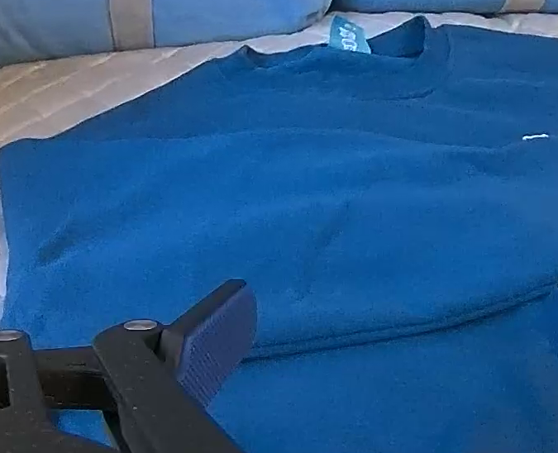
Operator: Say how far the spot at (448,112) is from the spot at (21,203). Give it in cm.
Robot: 28.4cm
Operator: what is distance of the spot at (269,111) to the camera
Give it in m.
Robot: 0.413m
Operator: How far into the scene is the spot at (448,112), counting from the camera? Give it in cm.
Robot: 40.3cm
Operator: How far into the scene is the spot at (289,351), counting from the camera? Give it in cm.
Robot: 26.5cm
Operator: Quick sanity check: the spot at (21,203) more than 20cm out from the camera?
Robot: yes
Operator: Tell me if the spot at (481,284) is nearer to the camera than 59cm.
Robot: yes
